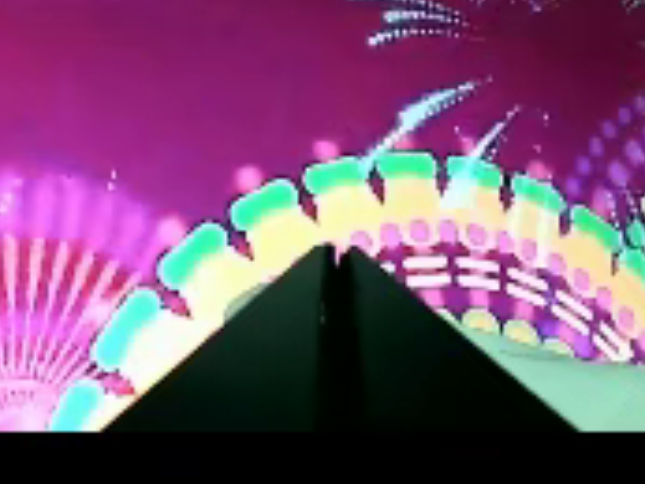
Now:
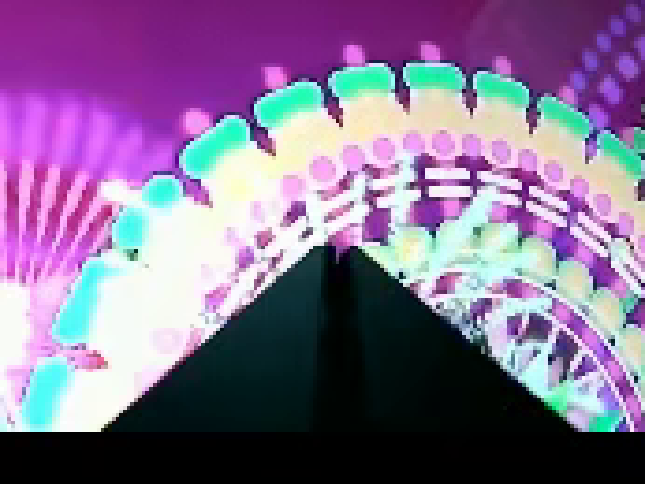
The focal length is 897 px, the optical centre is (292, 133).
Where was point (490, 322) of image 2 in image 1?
hidden
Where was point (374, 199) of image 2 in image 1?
hidden
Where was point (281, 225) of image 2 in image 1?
hidden
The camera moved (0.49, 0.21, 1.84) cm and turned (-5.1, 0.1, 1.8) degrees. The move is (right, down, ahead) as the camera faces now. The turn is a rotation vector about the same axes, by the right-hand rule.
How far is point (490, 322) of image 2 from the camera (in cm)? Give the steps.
In image 1: hidden, so can't triangulate
Estimated depth ≈ 59.2 cm
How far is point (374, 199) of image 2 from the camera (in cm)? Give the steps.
In image 1: hidden, so can't triangulate
Estimated depth ≈ 58.2 cm
